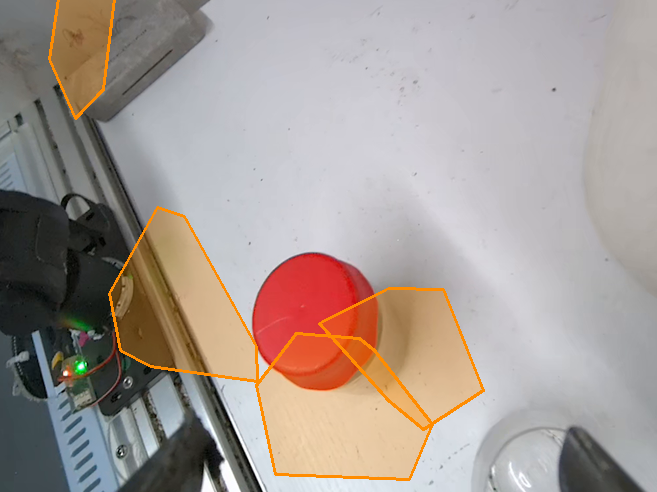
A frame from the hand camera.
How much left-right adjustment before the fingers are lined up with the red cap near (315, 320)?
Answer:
35 mm to the left
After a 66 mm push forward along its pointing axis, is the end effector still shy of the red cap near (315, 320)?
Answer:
yes
